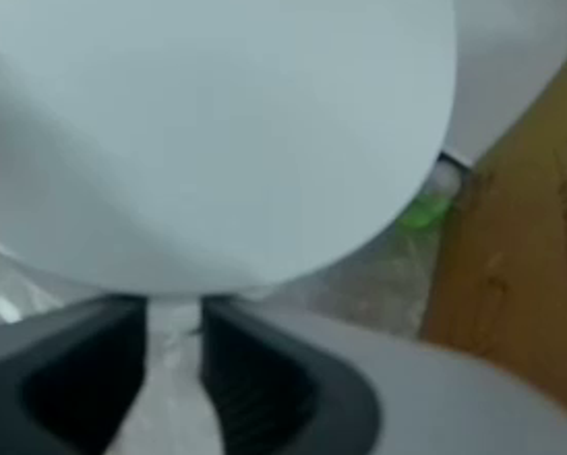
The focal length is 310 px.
(1) the spot at pixel (439, 263) further from lens than the spot at pixel (90, 83)
1) No
2) Yes
Solution: 2)
(2) Camera-to-spot at pixel (73, 75) range?
1) 4.4 inches
2) 9.4 inches
Solution: 1)
(3) Compute the depth of the spot at pixel (9, 280) in camera coordinates.
1) 84.5 inches
2) 17.3 inches
3) 49.8 inches
4) 29.3 inches
Solution: 2)
(4) Estimate the camera's range to the spot at pixel (402, 284).
1) 30.0 inches
2) 52.3 inches
3) 159.4 inches
4) 91.3 inches
Solution: 1)
(5) Please give distance of the spot at pixel (439, 263) from the spot at pixel (90, 83).
1) 20.1 inches
2) 12.1 inches
3) 33.4 inches
Solution: 3)
(6) What's the depth to the spot at pixel (160, 255)?
1) 3.9 inches
2) 6.7 inches
3) 11.5 inches
Solution: 1)
(7) Does the spot at pixel (454, 243) sit beyond the 10 inches mark from the camera?
1) No
2) Yes
Solution: 2)
(8) Any idea how far the spot at pixel (402, 284) is from the spot at pixel (454, 243)?
1) 10.2 inches
2) 16.0 inches
3) 25.0 inches
4) 6.5 inches
Solution: 4)
